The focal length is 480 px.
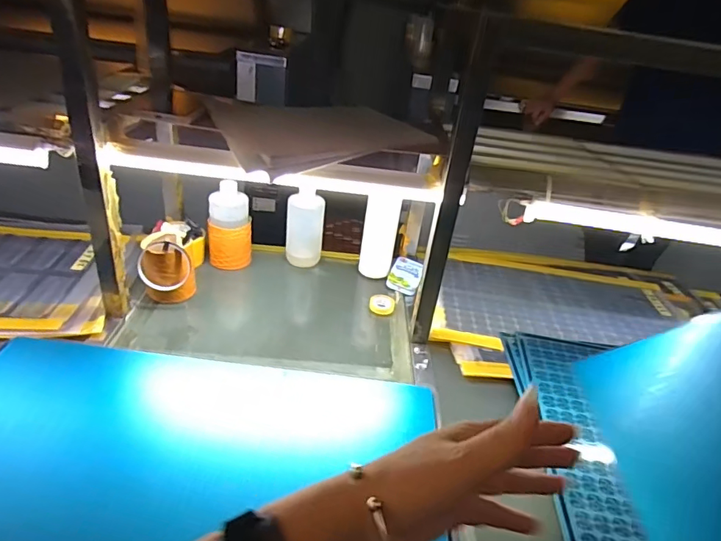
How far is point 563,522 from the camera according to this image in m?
0.556

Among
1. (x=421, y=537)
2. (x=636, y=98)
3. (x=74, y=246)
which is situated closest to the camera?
(x=421, y=537)

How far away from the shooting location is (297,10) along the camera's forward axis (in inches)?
80.18

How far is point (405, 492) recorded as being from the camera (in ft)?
0.852

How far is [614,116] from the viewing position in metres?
1.751

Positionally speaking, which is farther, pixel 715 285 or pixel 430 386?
pixel 715 285

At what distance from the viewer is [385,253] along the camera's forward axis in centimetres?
95.6

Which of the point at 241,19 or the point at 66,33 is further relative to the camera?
the point at 241,19

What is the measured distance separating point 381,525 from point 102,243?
0.617 m

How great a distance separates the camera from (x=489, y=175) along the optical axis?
33.41 inches

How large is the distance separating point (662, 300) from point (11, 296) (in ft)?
3.994

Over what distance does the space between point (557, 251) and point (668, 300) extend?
2.660 feet

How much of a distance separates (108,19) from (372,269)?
62.1 centimetres

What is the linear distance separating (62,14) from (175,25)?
1209mm

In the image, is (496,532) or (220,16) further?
(220,16)

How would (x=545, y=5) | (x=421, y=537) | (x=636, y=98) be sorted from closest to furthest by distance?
(x=421, y=537)
(x=636, y=98)
(x=545, y=5)

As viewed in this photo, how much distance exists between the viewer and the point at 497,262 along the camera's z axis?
1.117 metres

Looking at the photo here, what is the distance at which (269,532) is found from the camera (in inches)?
10.22

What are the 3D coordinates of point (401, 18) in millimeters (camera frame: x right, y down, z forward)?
(186, -1136, 2151)

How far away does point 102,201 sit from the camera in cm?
67.8

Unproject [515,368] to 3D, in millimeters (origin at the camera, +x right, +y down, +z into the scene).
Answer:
(252, 159, 772)

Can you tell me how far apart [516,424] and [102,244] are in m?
0.651

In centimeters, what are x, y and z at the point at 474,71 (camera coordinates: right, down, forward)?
(14.4, -25.2, 60.3)
